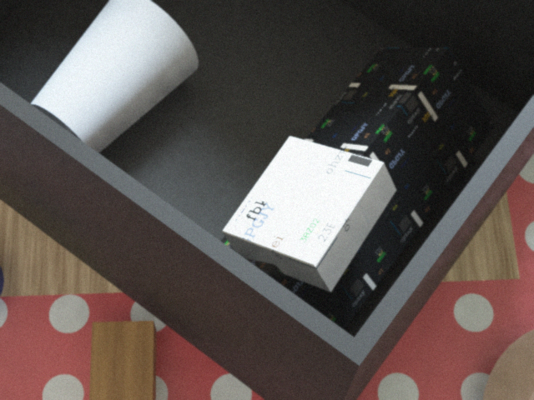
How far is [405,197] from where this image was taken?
0.645 metres

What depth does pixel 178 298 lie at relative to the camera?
1.912 ft

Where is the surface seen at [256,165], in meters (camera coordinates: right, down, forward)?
(-0.008, -0.026, 0.722)

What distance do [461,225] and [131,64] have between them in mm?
293

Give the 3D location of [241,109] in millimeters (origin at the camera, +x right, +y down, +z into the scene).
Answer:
(-19, -69, 740)

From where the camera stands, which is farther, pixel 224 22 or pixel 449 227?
pixel 224 22

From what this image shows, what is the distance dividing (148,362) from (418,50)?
27.9cm

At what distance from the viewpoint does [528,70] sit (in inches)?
27.38

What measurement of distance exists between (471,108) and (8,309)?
0.348 metres

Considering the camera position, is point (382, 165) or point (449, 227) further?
point (382, 165)

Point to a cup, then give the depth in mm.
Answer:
(118, 72), 670 mm

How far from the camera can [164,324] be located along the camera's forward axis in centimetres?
67.6

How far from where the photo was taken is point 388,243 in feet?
2.102

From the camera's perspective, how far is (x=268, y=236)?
1.895 ft

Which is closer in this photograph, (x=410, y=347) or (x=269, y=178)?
(x=269, y=178)

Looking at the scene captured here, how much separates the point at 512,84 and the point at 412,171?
13.1cm

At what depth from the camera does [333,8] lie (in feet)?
2.552

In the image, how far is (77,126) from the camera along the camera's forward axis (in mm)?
661
